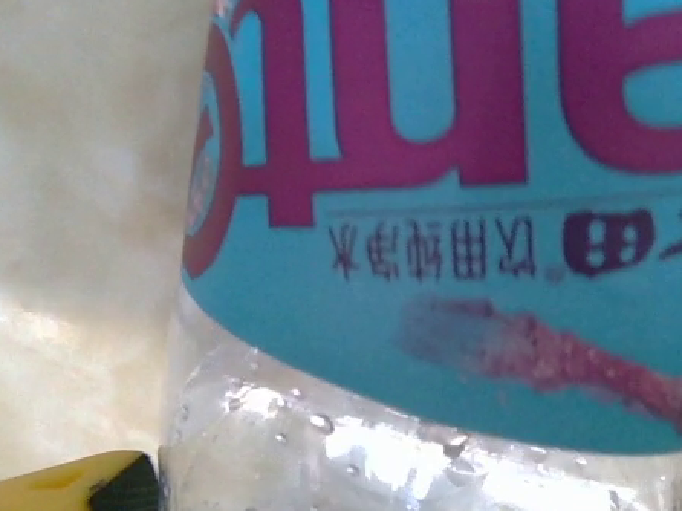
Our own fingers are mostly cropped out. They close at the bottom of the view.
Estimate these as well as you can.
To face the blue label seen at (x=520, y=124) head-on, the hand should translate 1.3 centimeters right and 5.4 centimeters up.
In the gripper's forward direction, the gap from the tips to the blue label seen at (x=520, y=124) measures 1.0 centimeters.
